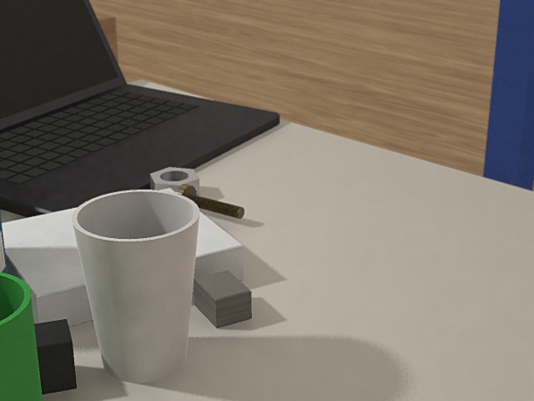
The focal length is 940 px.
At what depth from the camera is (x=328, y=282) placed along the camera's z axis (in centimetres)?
67.6

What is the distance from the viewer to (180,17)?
482.5cm

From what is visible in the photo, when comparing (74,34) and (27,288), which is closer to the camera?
(27,288)

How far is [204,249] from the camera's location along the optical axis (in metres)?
0.662

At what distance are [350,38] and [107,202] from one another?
3942mm

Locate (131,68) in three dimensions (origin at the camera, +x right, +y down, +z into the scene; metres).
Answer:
(-0.563, -0.549, 3.922)

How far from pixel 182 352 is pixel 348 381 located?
0.101m

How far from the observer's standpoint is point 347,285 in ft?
2.208

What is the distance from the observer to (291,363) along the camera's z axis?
0.580 meters

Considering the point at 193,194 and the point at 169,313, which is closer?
the point at 169,313

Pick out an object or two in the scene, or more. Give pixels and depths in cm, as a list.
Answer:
- cup (139, 279): 52.5 cm
- block (223, 298): 61.2 cm

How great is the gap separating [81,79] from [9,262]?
0.440 meters

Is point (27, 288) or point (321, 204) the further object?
point (321, 204)

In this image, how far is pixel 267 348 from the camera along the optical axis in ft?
1.955

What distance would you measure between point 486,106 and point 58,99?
2635 mm

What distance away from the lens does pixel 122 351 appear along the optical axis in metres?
0.551

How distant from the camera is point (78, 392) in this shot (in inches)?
21.75

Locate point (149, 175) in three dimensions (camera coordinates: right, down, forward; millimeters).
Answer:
(-104, -22, 834)
